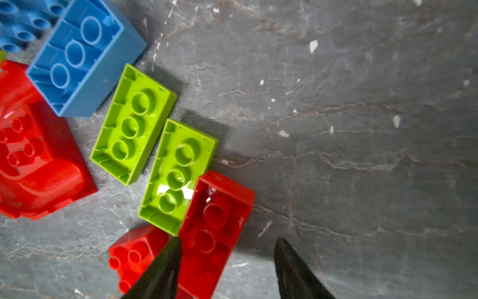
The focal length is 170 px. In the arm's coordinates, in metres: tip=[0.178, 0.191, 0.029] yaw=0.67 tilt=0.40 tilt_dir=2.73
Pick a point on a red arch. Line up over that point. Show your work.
Red arch: at (34, 159)
Spot straight below the gripper: (226, 244)
Error right in the picture ≈ -0.132 m
Error up in the picture ≈ 0.042 m
Picture right, in the arm's axes = (cos(yaw), sin(yaw)) = (cos(0.67), sin(0.67)) = (0.784, 0.621)
Picture up, in the arm's axes = (-sin(yaw), cos(yaw)) = (-0.621, 0.784)
Move = error right × picture right + error up × picture up = -0.132 × (0.784, 0.621) + 0.042 × (-0.621, 0.784) = (-0.130, -0.049) m
Target = tip + move = (0.178, 0.191) + (-0.130, -0.049) = (0.048, 0.142) m
Length of the move = √((-0.130)² + (-0.049)²) = 0.139 m
Lined up to begin with (within 0.02 m)? 0.139 ≥ 0.02, so no
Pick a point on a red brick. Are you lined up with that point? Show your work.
Red brick: at (214, 227)
Spot straight below the gripper: (226, 244)
Error right in the picture ≈ -0.006 m
Error up in the picture ≈ 0.012 m
Picture right, in the arm's axes = (cos(yaw), sin(yaw)) = (cos(0.67), sin(0.67)) = (0.784, 0.621)
Picture up, in the arm's axes = (-sin(yaw), cos(yaw)) = (-0.621, 0.784)
Move = error right × picture right + error up × picture up = -0.006 × (0.784, 0.621) + 0.012 × (-0.621, 0.784) = (-0.012, 0.006) m
Target = tip + move = (0.178, 0.191) + (-0.012, 0.006) = (0.166, 0.197) m
Length of the move = √((-0.012)² + 0.006²) = 0.013 m
Lined up (within 0.02 m)? 0.013 < 0.02, so yes
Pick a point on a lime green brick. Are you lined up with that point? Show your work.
Lime green brick: at (178, 173)
Spot straight below the gripper: (226, 244)
Error right in the picture ≈ -0.033 m
Error up in the picture ≈ 0.035 m
Picture right, in the arm's axes = (cos(yaw), sin(yaw)) = (cos(0.67), sin(0.67)) = (0.784, 0.621)
Picture up, in the arm's axes = (-sin(yaw), cos(yaw)) = (-0.621, 0.784)
Move = error right × picture right + error up × picture up = -0.033 × (0.784, 0.621) + 0.035 × (-0.621, 0.784) = (-0.048, 0.007) m
Target = tip + move = (0.178, 0.191) + (-0.048, 0.007) = (0.130, 0.198) m
Length of the move = √((-0.048)² + 0.007²) = 0.049 m
Lined up (within 0.02 m)? 0.049 ≥ 0.02, so no
